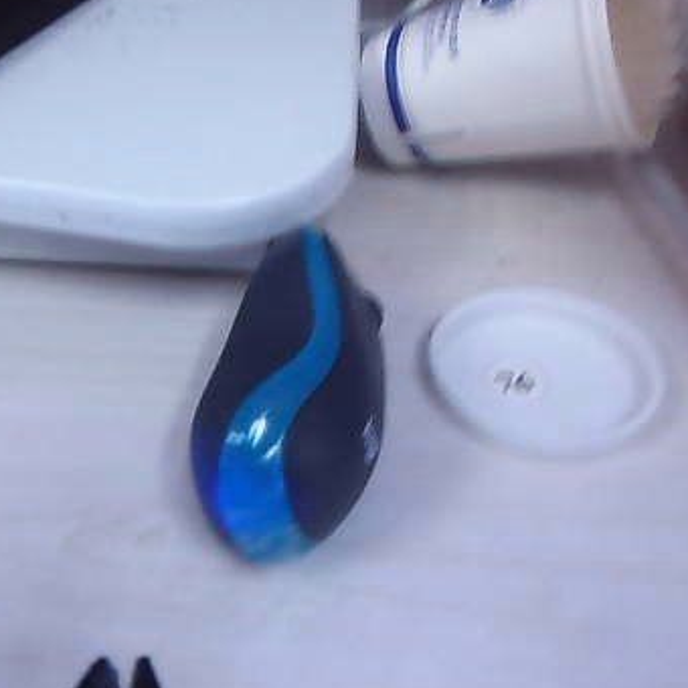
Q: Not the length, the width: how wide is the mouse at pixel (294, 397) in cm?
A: 4.3 centimetres
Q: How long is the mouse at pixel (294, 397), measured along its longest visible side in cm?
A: 7.6 centimetres
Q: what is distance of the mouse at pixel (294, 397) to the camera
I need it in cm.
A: 20.8 centimetres
